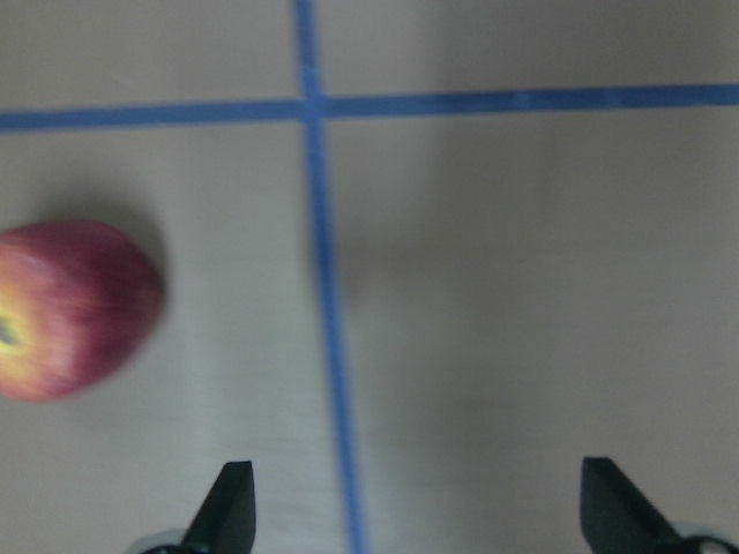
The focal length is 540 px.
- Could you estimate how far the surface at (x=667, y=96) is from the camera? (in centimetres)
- about 24.5 centimetres
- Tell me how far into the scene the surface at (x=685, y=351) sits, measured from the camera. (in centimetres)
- about 26.1 centimetres
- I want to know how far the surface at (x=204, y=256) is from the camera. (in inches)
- about 10.2 inches
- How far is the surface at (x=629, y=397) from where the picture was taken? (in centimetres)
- about 26.5 centimetres
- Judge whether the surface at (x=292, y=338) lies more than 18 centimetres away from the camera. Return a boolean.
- true
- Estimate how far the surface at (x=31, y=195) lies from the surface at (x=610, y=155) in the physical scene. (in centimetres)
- about 27.5 centimetres
